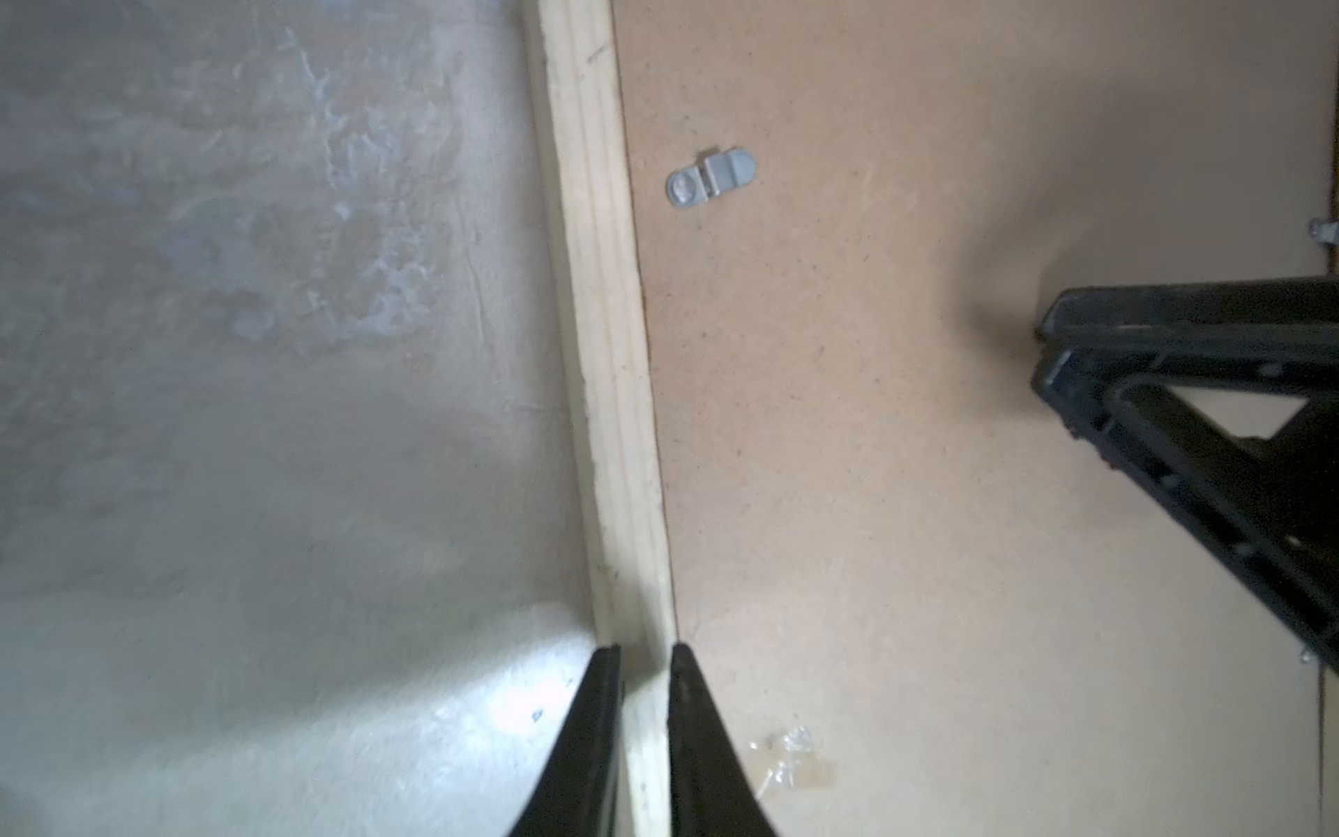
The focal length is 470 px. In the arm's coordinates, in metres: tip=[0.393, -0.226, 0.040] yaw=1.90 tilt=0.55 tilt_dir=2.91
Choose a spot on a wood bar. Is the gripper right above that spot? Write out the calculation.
Wood bar: at (602, 290)
Spot straight below the gripper: (634, 666)
Error right in the image: about -0.007 m
Error up in the image: about 0.073 m
Image right, in the arm's axes = (cos(yaw), sin(yaw)) = (cos(1.90), sin(1.90)) = (-0.323, 0.946)
Image up, in the arm's axes = (-sin(yaw), cos(yaw)) = (-0.946, -0.323)
Move = error right * image right + error up * image up = -0.007 * (-0.323, 0.946) + 0.073 * (-0.946, -0.323) = (-0.067, -0.030) m
Goal = tip + move = (0.393, -0.226) + (-0.067, -0.030) = (0.326, -0.256) m
Length of the move = sqrt((-0.067)^2 + (-0.030)^2) = 0.073 m
Lined up (within 0.02 m)? 0.073 >= 0.02, so no
